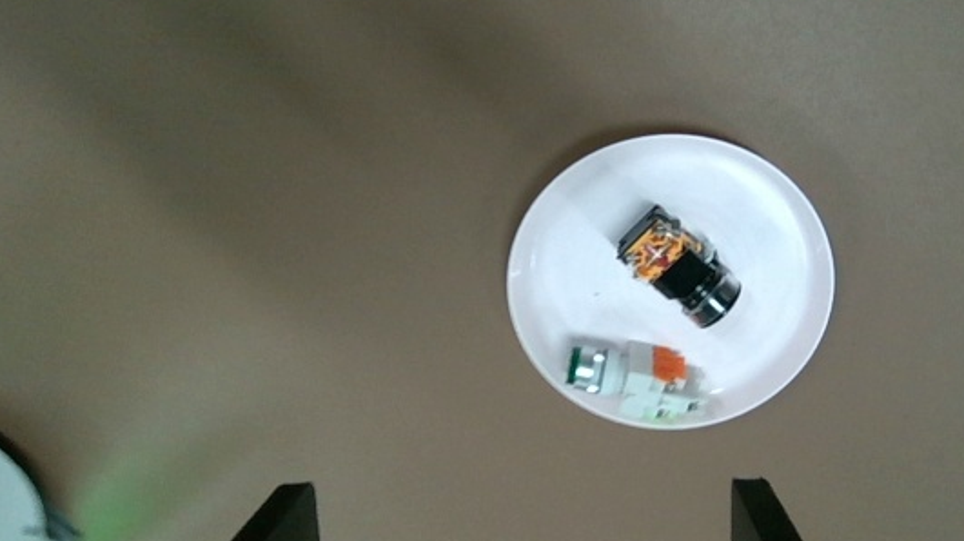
Tell me the width of the orange switch near (676, 264) in the real world. Measure in cm.
3.6
How long does the orange switch near (676, 264) measure from end to end in cm?
7.0
Please report the distance between the lens and the small white plate near (767, 235). Measure in cm.
39.7
Camera distance of the orange switch near (676, 264) in cm?
38.0
